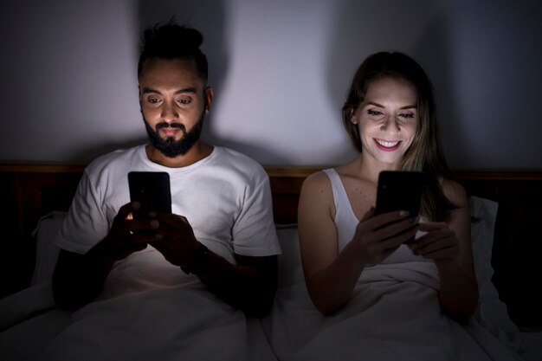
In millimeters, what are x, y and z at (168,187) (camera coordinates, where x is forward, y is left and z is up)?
(1091, 252, -17)

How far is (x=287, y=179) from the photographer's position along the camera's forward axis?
1.71 meters

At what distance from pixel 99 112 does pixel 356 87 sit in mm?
987

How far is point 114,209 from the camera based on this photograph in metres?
1.40

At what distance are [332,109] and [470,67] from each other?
0.55 m

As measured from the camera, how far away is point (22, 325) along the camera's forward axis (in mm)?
1246

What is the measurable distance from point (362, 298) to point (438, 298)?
8.6 inches

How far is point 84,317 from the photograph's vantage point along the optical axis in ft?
3.81

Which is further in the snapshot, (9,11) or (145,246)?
(9,11)

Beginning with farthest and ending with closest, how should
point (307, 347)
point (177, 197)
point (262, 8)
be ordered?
point (262, 8) → point (177, 197) → point (307, 347)

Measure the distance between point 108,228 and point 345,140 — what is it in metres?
0.93

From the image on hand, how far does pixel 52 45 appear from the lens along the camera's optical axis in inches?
66.2

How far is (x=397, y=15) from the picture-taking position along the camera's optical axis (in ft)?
5.50

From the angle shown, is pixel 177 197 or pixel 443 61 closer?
pixel 177 197

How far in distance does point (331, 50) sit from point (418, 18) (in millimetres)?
351

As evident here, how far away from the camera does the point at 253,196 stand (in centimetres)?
141

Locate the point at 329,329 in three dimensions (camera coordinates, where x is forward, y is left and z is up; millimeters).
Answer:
(1146, -151, -385)

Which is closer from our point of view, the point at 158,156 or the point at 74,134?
the point at 158,156

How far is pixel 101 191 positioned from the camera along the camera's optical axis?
1.40m

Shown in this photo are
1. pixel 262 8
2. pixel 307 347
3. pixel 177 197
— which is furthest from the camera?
pixel 262 8

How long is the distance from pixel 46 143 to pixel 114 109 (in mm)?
312

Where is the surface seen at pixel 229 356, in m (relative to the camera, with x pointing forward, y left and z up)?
(1.08, 0.10, -0.43)

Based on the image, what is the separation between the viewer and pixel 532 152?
1771mm
